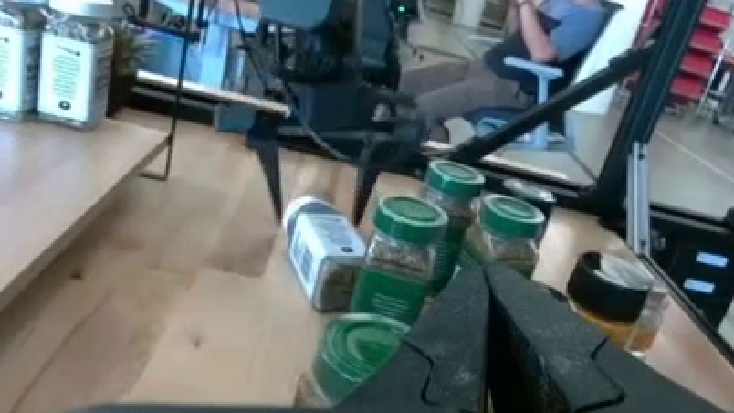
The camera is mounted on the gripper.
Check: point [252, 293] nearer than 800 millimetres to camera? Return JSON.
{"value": true}
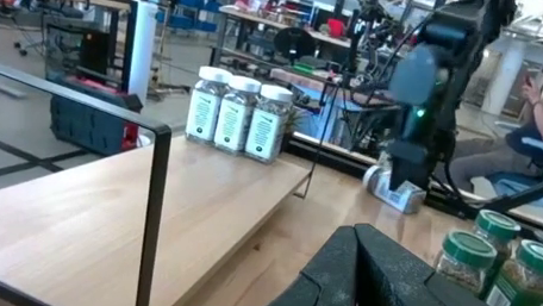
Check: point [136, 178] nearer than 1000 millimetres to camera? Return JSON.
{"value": true}
